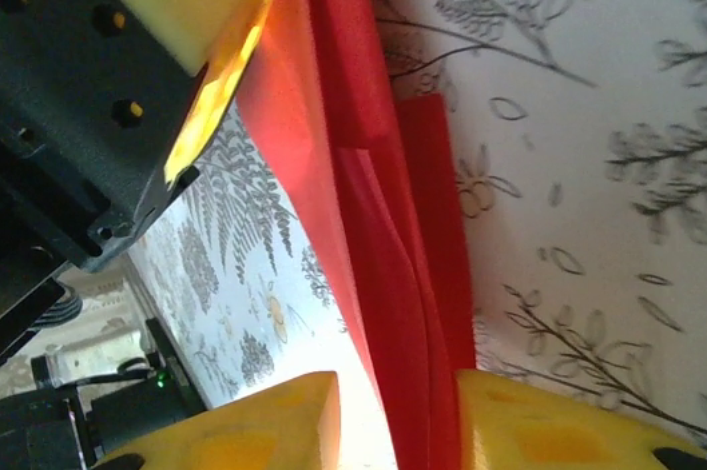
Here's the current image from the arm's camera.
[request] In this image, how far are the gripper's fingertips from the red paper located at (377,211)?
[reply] Approximately 3.3 centimetres.
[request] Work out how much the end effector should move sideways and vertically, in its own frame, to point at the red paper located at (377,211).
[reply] Left by 0.3 centimetres, then up by 2.9 centimetres.
